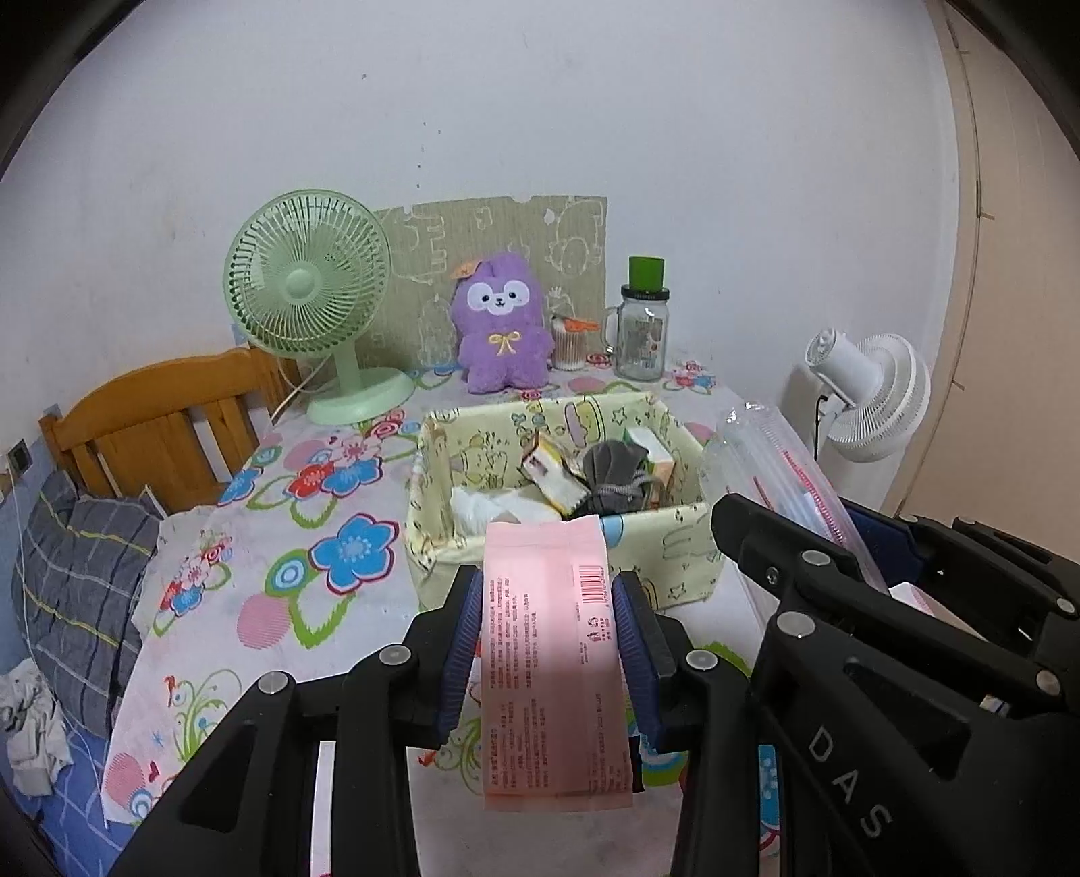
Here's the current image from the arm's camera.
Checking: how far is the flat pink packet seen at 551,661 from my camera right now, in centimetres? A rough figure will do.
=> 10cm
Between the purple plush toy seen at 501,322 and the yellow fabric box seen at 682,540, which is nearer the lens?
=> The yellow fabric box
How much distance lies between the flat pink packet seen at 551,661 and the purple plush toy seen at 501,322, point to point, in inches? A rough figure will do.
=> 21in
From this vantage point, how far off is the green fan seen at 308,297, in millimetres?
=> 388mm
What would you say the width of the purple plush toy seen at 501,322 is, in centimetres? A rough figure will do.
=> 13cm
